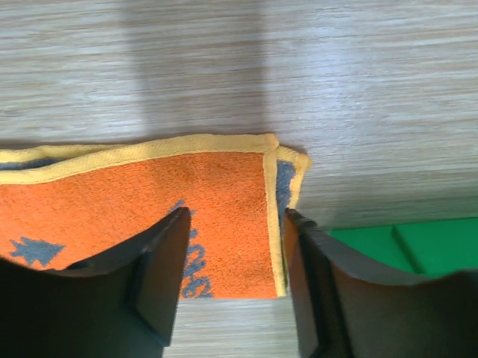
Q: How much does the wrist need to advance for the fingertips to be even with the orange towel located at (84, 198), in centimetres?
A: 2.0 centimetres along the approach axis.
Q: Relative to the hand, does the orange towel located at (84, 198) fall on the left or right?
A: Going by the photo, left.
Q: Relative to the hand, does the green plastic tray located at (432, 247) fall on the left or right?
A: Confirmed: right.
